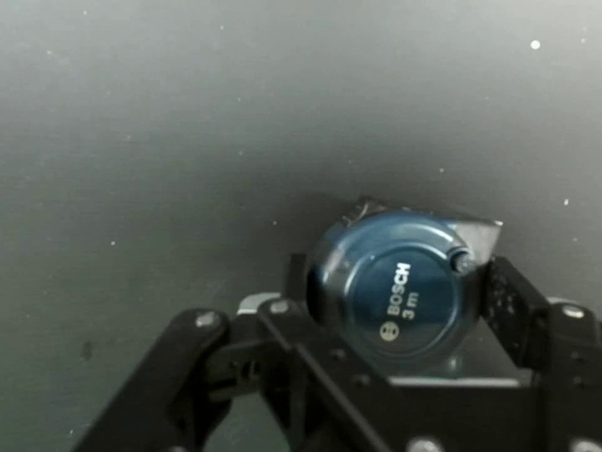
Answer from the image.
1. What's the length of the vector from the point at 458,119 to the measuring tape at 399,295 (cm)? Tell me briefly. It may not be in the frame, in which case answer 'N/A'.
It comes to 6.9 cm.
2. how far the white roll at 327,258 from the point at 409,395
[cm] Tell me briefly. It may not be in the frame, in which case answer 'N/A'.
N/A
